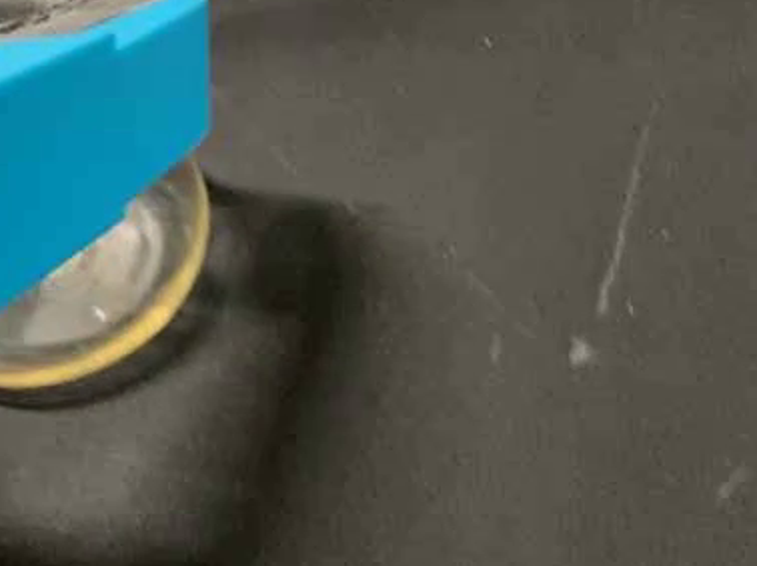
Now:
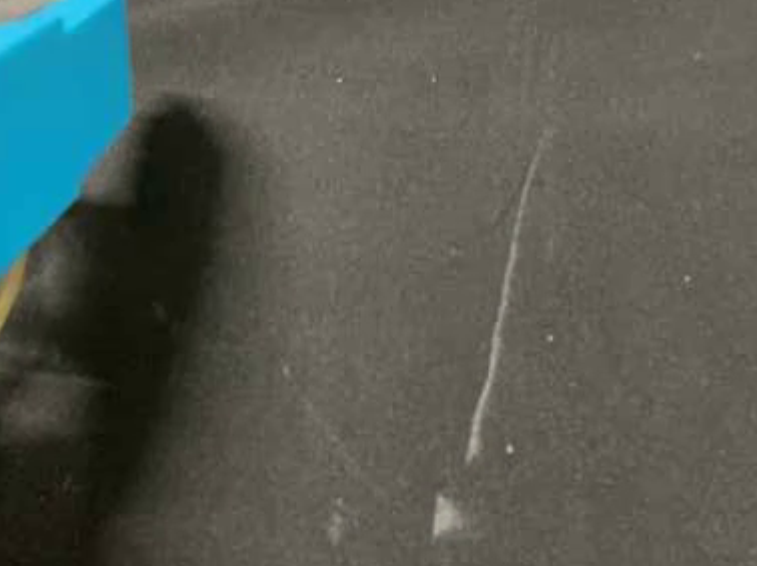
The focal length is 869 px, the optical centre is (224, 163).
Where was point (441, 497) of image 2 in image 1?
[576, 338]
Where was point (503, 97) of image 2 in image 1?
[628, 55]
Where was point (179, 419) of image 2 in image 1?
[371, 281]
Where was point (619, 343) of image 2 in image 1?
[722, 238]
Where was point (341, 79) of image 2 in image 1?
[489, 40]
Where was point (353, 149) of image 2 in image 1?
[500, 94]
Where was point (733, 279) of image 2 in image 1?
out of view
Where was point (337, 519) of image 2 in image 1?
[496, 349]
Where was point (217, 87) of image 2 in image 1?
[384, 46]
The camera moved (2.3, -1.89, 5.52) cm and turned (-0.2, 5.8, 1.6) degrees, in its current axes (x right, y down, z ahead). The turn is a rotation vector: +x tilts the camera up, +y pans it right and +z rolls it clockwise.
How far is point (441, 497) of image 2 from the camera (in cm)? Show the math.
Same point in image 1: (576, 338)
Lens distortion: small
Corrected for the turn = (576, 338) rotated by (0.2, -5.8, -1.6) degrees = (482, 320)
Disparity in y = 320 − 497 = -177 px
Pixels from centre = 320 − 163 = 157 px
Depth = (focal length × move down − pixels from centre × move ahead) ÷ disparity = (869 × (-1.89) − 157 × 5.52) ÷ (-177) = (-1642.41 − 866.64) ÷ (-177) = -2509.05 ÷ (-177) = 14.2 cm
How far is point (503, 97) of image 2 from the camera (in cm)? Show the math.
Same point in image 1: (628, 55)
Lens distortion: small
Corrected for the turn = (628, 55) rotated by (0.2, -5.8, -1.6) degrees = (523, 47)
Disparity in y = 47 − 97 = -50 px
Pixels from centre = 47 − 163 = -116 px
Depth = (focal length × move down − pixels from centre × move ahead) ÷ disparity = (869 × (-1.89) − (-116) × 5.52) ÷ (-50) = (-1642.41 − (-640.32)) ÷ (-50) = -1002.09 ÷ (-50) = 20.0 cm
